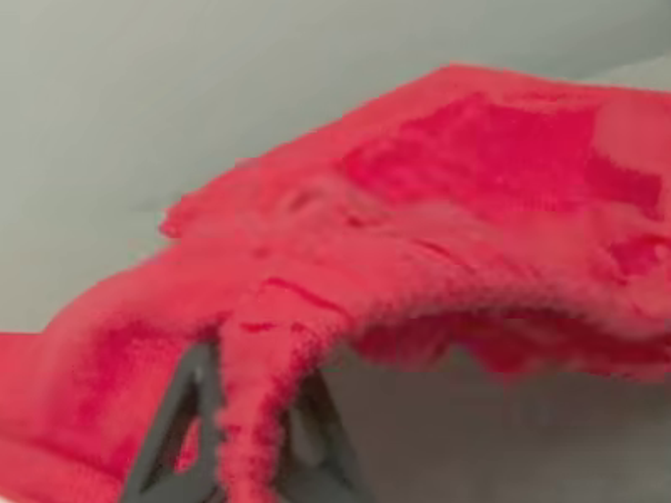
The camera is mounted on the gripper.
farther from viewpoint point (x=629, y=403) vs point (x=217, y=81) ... point (x=217, y=81)
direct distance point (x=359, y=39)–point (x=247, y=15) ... 8.5 cm
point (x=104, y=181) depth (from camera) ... 82.4 cm
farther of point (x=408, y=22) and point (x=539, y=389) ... point (x=408, y=22)
